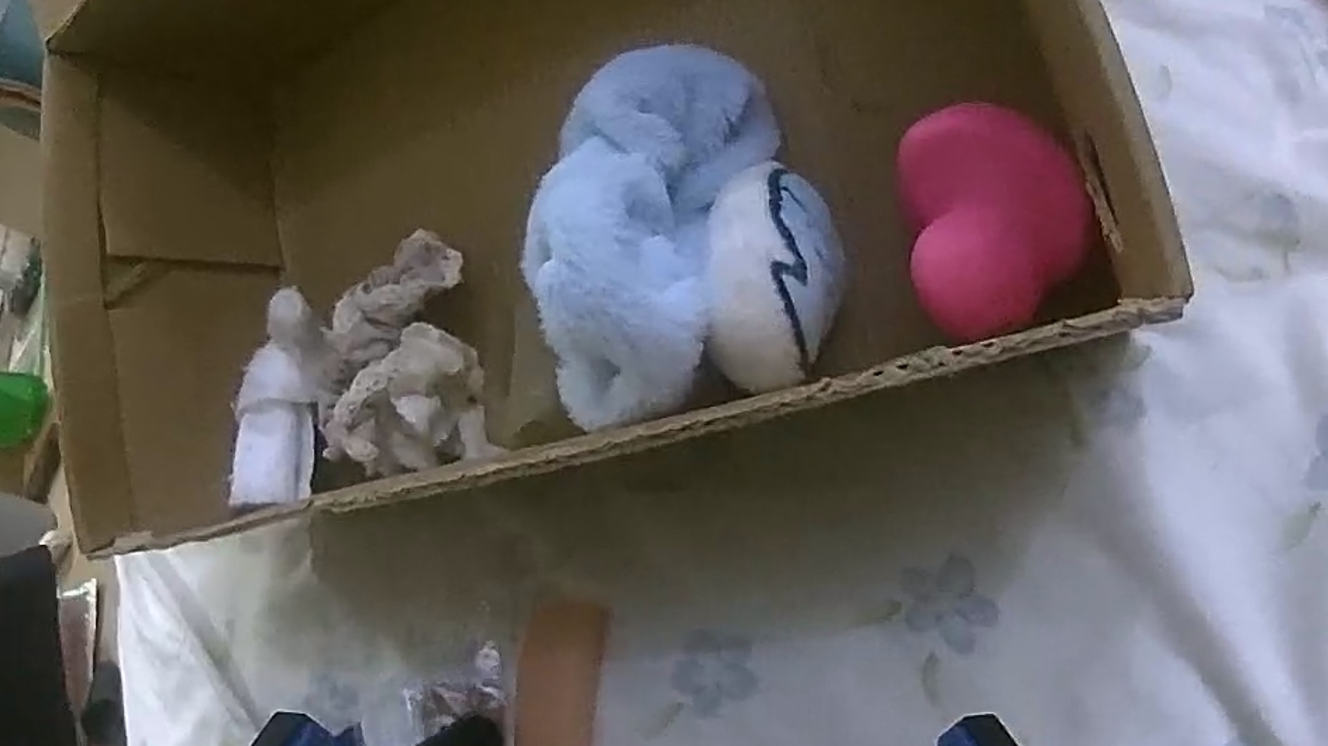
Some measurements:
Question: Does the pink soft toy seen at (x=996, y=196) appear to the left or to the right of the white plush toy seen at (x=776, y=254) in the frame?
Answer: right

Question: From the viewpoint of the camera, is the light blue fluffy cloth seen at (x=666, y=127) to the right or left of the pink soft toy seen at (x=996, y=196)?
Answer: left

Question: Compared with 2 cm, is the light blue fluffy cloth seen at (x=666, y=127) narrower?
Answer: No

Question: To get to the light blue fluffy cloth seen at (x=666, y=127), what vertical direction in the photo does the white plush toy seen at (x=776, y=254) need to move in?
Answer: up

